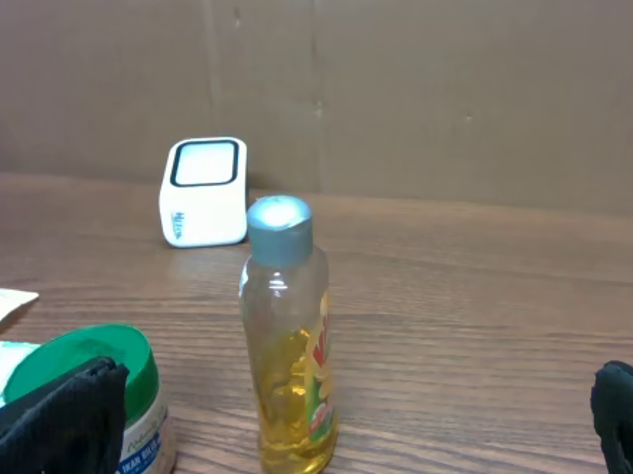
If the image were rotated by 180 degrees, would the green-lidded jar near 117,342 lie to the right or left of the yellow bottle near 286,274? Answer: right
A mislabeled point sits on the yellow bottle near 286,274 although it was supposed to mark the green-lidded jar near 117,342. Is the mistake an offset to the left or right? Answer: right
